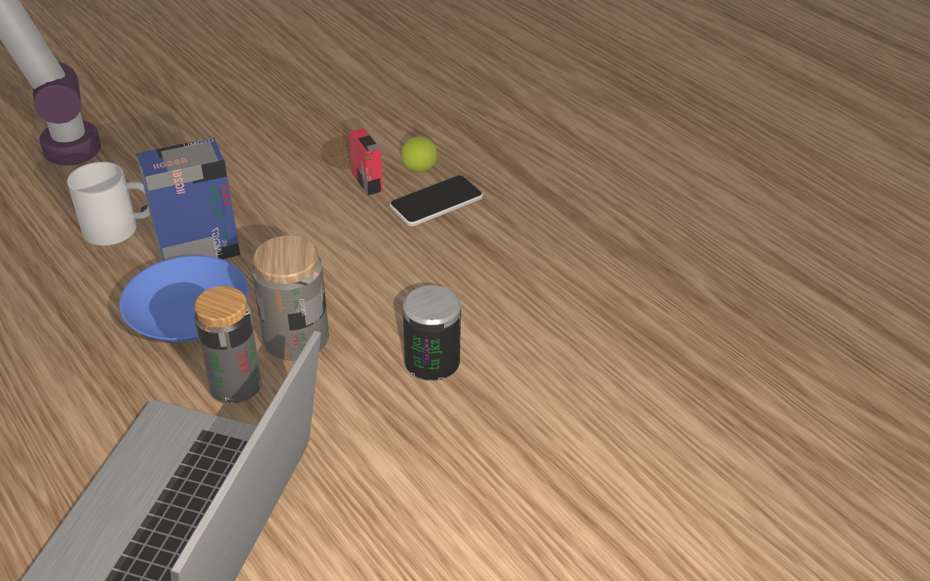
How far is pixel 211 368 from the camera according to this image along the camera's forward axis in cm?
128.6

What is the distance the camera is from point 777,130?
1.83 m

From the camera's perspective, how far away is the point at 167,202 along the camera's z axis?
144.0cm

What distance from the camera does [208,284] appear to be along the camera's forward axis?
1484 millimetres

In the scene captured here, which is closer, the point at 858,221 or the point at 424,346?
the point at 424,346

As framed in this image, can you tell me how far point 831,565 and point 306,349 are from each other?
63.4 cm

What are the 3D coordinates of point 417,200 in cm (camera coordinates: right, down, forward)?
(-7.5, -14.2, 164.3)

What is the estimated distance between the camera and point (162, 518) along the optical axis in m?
1.18

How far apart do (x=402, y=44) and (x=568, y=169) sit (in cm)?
51.1

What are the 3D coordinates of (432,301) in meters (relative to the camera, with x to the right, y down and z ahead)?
(-0.041, 0.013, 1.317)

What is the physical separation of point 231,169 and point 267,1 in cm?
60.3

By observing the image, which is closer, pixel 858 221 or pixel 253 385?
pixel 253 385

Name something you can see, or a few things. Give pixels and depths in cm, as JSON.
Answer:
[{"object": "laptop", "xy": [179, 486], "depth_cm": 121.4}, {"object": "jar", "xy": [227, 344], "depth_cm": 125.3}]

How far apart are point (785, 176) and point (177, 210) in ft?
3.21

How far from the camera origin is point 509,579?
3.752ft

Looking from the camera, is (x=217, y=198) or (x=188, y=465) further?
(x=217, y=198)

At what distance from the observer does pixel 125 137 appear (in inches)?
69.95

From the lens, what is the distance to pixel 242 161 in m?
1.73
